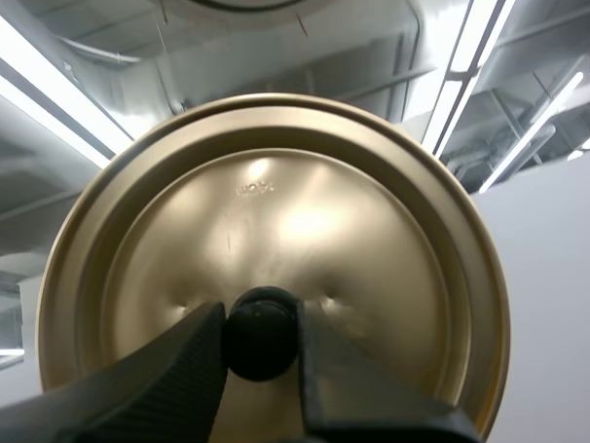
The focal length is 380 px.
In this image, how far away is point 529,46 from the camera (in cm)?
234.6

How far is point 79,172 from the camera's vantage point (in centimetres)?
235.6

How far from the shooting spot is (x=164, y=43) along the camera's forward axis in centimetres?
189.0

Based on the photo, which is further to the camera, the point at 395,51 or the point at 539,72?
the point at 539,72

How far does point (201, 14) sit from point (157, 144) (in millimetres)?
1724

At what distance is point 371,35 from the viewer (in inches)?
74.75

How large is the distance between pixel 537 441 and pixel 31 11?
218.8 cm

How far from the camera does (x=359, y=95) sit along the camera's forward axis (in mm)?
2314

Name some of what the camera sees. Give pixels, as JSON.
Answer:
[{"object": "lid", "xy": [277, 212]}]

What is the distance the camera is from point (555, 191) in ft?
1.551

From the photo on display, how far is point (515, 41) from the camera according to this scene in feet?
7.459

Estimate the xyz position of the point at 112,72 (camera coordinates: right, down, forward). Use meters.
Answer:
(-0.956, -0.781, 1.989)

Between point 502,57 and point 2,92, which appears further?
point 502,57

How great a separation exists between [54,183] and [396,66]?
2.211 metres

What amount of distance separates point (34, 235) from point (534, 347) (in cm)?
334.3

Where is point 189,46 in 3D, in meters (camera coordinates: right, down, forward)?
(-0.531, -0.882, 1.905)

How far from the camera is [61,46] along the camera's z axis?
1.800 metres

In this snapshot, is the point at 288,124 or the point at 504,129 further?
the point at 504,129
